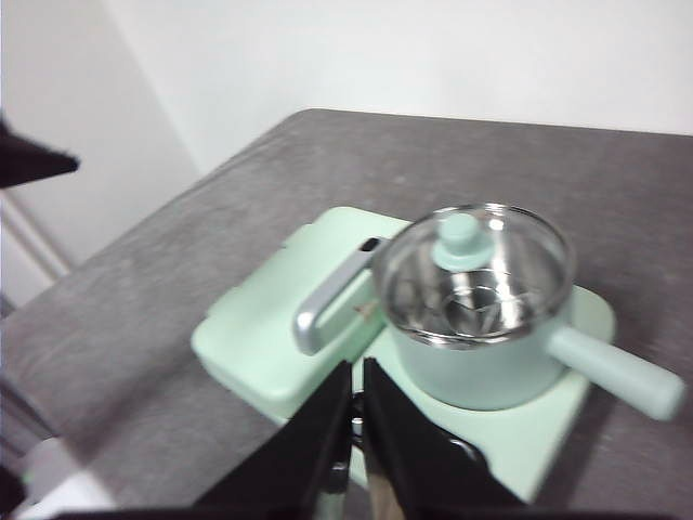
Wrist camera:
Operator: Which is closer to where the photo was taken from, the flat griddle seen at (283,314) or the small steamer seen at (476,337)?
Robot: That would be the small steamer.
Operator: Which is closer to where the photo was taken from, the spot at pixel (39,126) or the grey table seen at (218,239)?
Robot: That would be the grey table seen at (218,239).
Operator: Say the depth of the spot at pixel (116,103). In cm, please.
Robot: Roughly 137.6 cm.
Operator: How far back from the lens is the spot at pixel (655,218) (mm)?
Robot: I'd estimate 574 mm.
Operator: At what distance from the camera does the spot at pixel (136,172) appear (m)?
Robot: I'd estimate 1.474 m.
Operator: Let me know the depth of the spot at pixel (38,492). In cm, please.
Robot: Around 51.5 cm.
